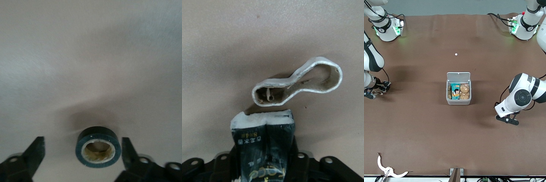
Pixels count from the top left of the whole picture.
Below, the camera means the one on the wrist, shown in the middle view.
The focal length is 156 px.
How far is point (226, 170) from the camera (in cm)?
9.4
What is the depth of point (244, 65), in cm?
12.8
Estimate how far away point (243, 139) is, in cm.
11.3
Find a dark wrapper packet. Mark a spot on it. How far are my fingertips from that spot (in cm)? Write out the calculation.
Where the fingertips would meet: pixel (266, 142), depth ≈ 16.4 cm
Dark wrapper packet: pixel (264, 136), depth ≈ 11.9 cm
Ahead = object depth − fingertip depth = 11.9 − 16.4 = -4.5 cm
Right of the fingertips ≈ 0.1 cm
Down from the fingertips ≈ -2.2 cm
Distance = √(ahead² + right² + down²) = √((-4.5)² + 0.1² + (-2.2)²) = 5.0 cm
